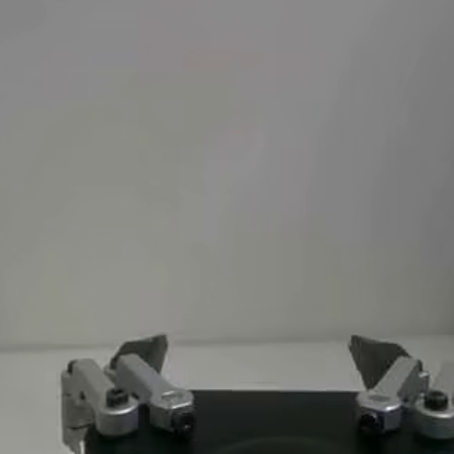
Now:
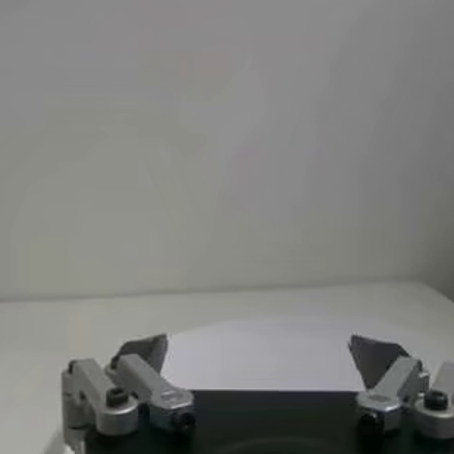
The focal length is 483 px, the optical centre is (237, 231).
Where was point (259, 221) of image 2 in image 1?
[268, 265]
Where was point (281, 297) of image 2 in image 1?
[292, 353]
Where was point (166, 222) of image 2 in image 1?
[166, 267]
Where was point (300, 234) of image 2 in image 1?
[315, 279]
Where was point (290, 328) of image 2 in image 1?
hidden
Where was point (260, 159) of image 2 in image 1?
[267, 196]
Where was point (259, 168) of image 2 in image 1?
[266, 206]
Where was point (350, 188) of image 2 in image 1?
[372, 228]
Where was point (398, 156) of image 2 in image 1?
[430, 189]
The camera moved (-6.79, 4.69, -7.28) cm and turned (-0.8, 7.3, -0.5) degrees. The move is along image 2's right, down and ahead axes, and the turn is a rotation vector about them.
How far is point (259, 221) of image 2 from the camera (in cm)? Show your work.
In image 1: (268, 265)
Lens distortion: small
With the camera's turn undone = (268, 265) rotated by (0.8, -7.3, 0.5) degrees = (206, 258)
Disparity in x = 206 - 259 = -53 px
Pixels from centre = 206 - 237 = -31 px
Depth = (focal length * move right - pixels from centre * move ahead) / disparity = (483 * (-6.79) - (-31) * (-7.28)) / (-53) = (-3279.57 - 225.68) / (-53) = -3505.25 / (-53) = 66.1 cm
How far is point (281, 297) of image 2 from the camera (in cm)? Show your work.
In image 1: (292, 353)
Lens distortion: small
With the camera's turn undone = (292, 353) rotated by (0.8, -7.3, 0.5) degrees = (229, 345)
Disparity in x = 229 - 281 = -52 px
Pixels from centre = 229 - 237 = -8 px
Depth = (focal length * move right - pixels from centre * move ahead) / disparity = (483 * (-6.79) - (-8) * (-7.28)) / (-52) = (-3279.57 - 58.24) / (-52) = -3337.81 / (-52) = 64.2 cm
